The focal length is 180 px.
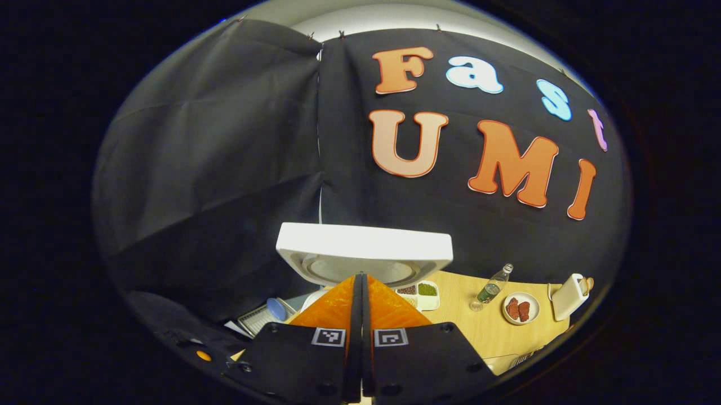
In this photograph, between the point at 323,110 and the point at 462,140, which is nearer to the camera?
the point at 462,140

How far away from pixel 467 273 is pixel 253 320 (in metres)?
1.363

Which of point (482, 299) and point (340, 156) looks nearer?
point (482, 299)

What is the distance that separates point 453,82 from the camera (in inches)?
18.85

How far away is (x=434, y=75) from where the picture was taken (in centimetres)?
50.4

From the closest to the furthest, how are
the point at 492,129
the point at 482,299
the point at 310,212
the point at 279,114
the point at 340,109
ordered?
the point at 482,299 → the point at 492,129 → the point at 279,114 → the point at 340,109 → the point at 310,212

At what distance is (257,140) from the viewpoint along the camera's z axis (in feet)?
1.779

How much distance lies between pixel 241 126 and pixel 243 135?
0.120 ft

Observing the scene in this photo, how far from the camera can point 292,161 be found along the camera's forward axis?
74.4 centimetres

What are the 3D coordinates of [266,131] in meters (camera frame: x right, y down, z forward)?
(-0.356, -0.312, 0.570)

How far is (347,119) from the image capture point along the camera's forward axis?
77.9cm

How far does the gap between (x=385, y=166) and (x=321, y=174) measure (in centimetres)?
37.1

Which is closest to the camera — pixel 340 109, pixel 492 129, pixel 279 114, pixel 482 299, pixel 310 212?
pixel 482 299

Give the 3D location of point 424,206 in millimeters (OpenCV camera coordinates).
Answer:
(262, 13, 700)

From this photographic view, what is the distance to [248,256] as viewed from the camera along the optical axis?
24.55 inches

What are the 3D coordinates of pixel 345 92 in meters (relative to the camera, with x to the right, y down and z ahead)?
(-0.071, -0.625, 0.728)

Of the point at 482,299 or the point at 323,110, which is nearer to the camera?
the point at 482,299

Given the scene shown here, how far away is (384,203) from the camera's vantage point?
31.48 inches

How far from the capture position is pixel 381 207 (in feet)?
2.683

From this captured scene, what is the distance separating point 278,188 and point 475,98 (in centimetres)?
89.9

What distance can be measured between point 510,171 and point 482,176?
0.394ft

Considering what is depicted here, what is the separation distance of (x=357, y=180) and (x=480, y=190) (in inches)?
22.45

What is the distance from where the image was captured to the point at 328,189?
97.0 cm
